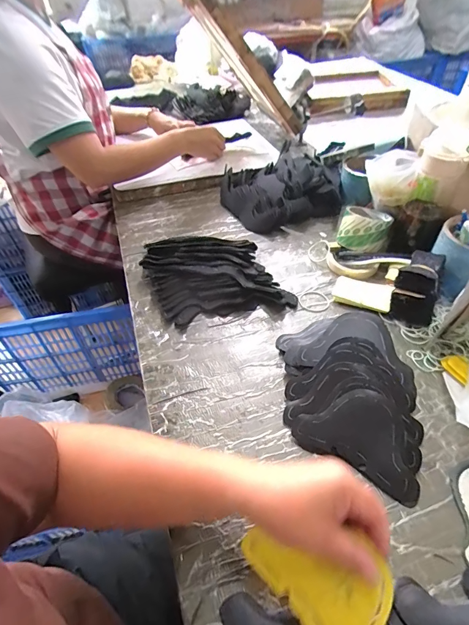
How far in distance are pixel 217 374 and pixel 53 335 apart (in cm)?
53.9

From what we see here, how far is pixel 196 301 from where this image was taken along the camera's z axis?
0.569 meters

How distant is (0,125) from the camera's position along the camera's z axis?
0.670 m

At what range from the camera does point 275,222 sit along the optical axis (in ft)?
2.283

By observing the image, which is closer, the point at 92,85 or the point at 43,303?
the point at 92,85

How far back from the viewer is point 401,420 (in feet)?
1.309

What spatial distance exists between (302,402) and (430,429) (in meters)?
0.158

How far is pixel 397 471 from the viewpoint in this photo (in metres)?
0.377

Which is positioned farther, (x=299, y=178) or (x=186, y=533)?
(x=299, y=178)

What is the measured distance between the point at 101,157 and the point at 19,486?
2.131ft

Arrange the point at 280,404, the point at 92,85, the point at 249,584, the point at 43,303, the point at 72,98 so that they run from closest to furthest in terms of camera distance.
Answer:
the point at 249,584
the point at 280,404
the point at 72,98
the point at 92,85
the point at 43,303

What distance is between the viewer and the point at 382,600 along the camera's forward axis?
0.890 feet

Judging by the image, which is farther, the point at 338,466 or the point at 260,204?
the point at 260,204

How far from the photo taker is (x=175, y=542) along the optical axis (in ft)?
1.126

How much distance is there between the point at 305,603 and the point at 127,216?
725 mm

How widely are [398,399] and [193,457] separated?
255 millimetres

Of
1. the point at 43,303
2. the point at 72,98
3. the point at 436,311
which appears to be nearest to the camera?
the point at 436,311

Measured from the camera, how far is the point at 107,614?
342mm

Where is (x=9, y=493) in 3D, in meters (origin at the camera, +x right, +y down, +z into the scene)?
(-0.167, 0.135, 0.258)

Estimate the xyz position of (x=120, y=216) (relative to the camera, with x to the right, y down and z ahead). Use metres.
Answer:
(-0.253, -0.212, 0.768)

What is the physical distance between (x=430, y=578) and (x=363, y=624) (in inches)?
3.94

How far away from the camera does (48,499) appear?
0.295 m

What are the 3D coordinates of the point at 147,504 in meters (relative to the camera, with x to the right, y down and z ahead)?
(-0.078, 0.173, 0.311)
